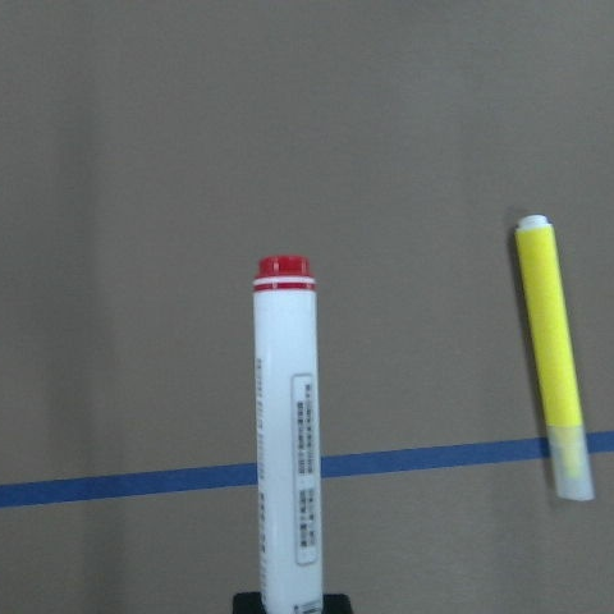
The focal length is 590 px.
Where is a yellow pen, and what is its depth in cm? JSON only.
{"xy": [534, 233], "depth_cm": 28.2}
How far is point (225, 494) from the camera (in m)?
0.274
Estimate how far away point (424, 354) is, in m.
0.284
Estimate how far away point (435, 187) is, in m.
0.284
